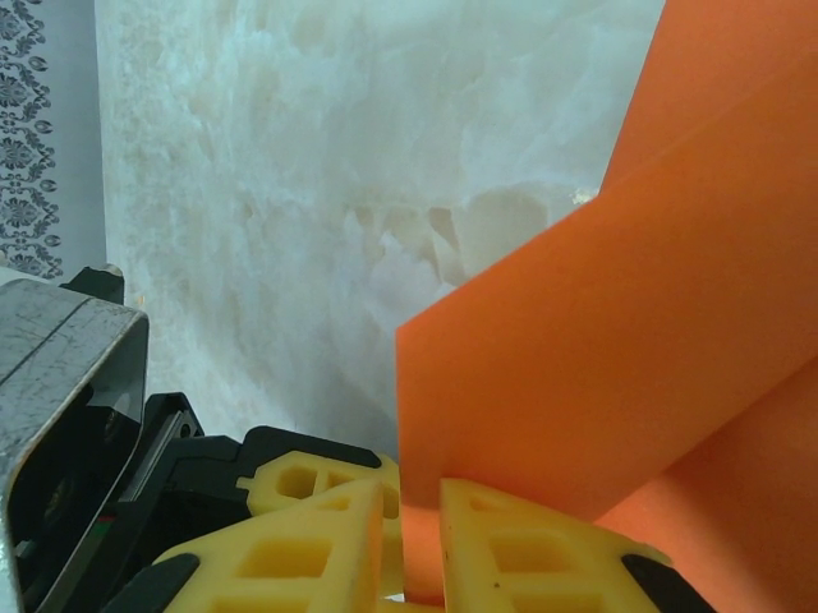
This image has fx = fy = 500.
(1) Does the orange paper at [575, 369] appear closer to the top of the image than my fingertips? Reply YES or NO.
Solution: YES
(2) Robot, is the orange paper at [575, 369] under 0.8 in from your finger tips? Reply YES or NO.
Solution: NO
